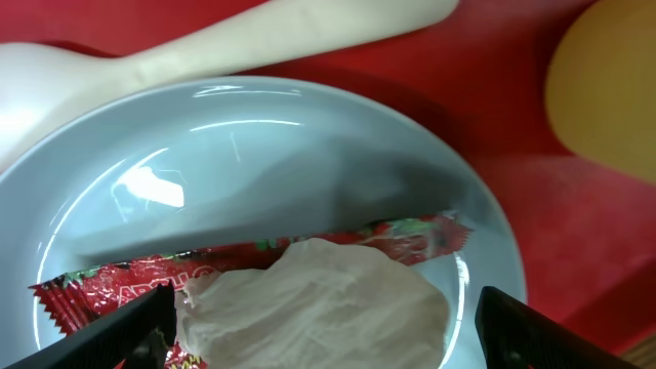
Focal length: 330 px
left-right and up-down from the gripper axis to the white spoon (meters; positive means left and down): 0.07, -0.06
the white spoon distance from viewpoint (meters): 0.09
